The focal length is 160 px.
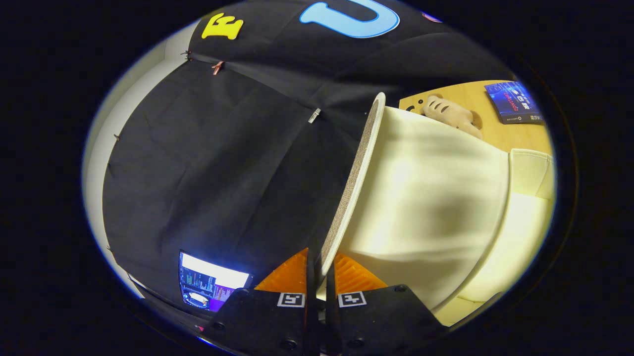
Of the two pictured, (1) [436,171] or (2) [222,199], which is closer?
(1) [436,171]

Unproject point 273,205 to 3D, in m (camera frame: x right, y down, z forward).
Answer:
(-0.215, 0.112, 0.709)

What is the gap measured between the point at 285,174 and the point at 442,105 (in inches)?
27.87

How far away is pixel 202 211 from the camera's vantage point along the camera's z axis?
0.562 metres

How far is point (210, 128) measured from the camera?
23.53 inches

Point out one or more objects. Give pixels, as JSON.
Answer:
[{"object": "storage box lid", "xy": [426, 198]}, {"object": "counter", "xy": [488, 106]}, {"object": "dark booklet", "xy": [512, 101]}]

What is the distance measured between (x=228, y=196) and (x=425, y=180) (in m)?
0.702

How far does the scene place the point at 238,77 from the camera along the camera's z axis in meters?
0.645

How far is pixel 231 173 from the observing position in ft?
2.086

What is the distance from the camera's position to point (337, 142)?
2.874 feet

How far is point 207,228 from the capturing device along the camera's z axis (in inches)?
22.02

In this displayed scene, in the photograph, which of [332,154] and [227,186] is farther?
[332,154]

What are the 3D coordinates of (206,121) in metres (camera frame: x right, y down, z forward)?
(-0.558, -0.352, 0.586)

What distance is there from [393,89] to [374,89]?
0.318 ft

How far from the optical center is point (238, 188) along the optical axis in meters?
0.645

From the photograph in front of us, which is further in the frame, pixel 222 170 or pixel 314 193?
pixel 314 193

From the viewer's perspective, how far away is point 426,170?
0.150 metres

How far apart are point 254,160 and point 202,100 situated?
52.4 cm
